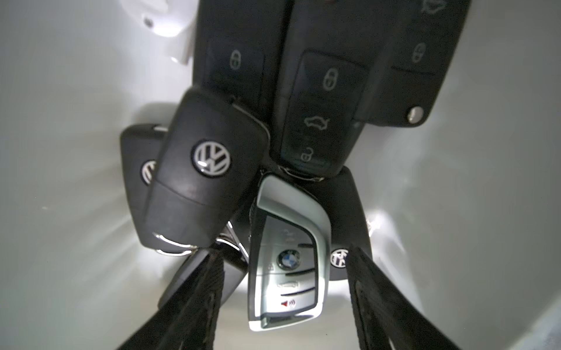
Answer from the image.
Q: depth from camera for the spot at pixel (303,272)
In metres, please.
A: 0.087 metres
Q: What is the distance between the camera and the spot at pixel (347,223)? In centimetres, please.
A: 10.7 centimetres
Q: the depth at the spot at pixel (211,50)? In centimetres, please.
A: 7.8 centimetres
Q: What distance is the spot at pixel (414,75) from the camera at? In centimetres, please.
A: 8.6 centimetres
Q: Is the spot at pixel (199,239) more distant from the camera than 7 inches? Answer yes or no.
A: no
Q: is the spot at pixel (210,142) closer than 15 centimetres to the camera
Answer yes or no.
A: yes
